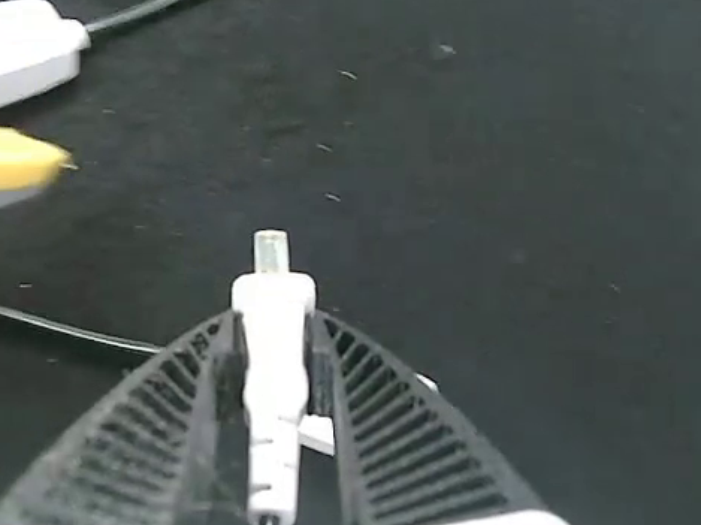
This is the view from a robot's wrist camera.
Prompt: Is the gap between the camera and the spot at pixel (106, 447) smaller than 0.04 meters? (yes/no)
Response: No.

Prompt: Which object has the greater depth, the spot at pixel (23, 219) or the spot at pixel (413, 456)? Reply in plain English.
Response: Looking at the spot at pixel (23, 219) and the spot at pixel (413, 456), the one further back is the spot at pixel (23, 219).

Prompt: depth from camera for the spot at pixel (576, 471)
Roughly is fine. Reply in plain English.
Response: Relative to the camera, the spot at pixel (576, 471) sits at a depth of 0.24 meters.

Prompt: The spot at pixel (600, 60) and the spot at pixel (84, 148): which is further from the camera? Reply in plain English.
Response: Of the two, the spot at pixel (600, 60) and the spot at pixel (84, 148), the farther is the spot at pixel (600, 60).

